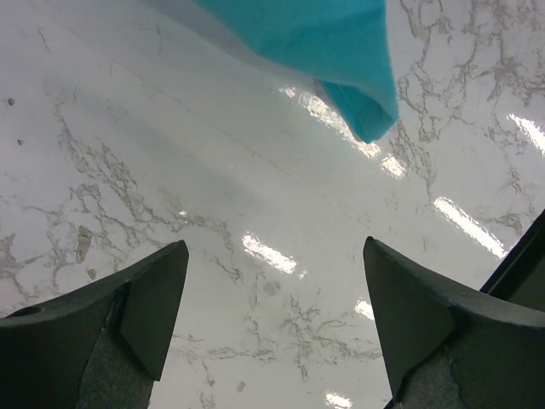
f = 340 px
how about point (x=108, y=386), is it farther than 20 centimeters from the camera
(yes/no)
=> no
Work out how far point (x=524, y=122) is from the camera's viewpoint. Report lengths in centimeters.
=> 25.8 centimeters
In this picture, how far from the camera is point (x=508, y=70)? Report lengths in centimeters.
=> 24.3 centimeters
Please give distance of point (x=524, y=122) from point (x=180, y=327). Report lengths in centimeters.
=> 30.8 centimeters
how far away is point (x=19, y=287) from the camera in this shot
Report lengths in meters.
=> 0.218 meters
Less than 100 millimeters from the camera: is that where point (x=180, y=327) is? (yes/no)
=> no
